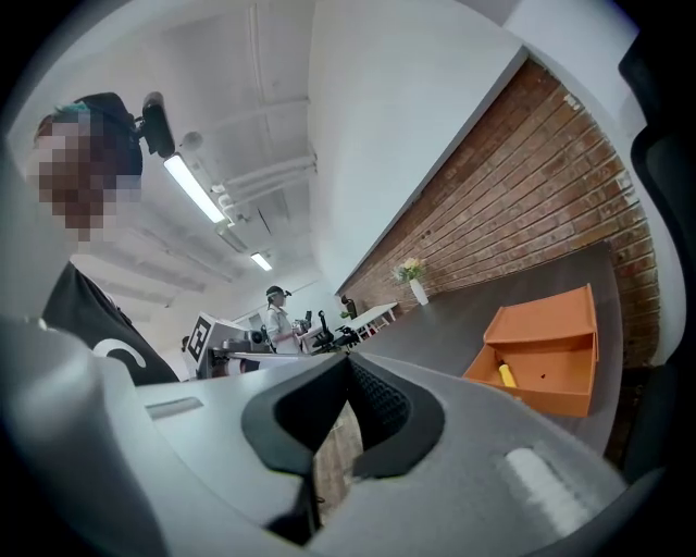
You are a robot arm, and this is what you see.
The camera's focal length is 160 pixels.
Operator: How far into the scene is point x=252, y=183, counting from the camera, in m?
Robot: 1.663 meters
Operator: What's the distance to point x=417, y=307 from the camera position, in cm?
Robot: 122.1 centimeters
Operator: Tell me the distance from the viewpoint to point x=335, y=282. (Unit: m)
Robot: 4.039 meters
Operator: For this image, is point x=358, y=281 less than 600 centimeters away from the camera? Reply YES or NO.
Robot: YES
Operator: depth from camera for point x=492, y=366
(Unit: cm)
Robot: 29.1 centimeters
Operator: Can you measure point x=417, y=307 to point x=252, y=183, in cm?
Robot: 221.0 centimeters
